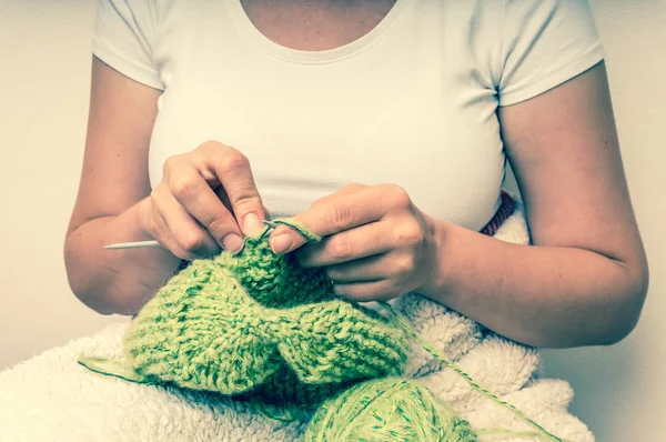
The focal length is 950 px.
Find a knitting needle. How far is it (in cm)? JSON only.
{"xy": [155, 242], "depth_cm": 80.3}
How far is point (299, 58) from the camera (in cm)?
87.8
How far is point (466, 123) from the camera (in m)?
0.864
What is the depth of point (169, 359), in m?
0.731
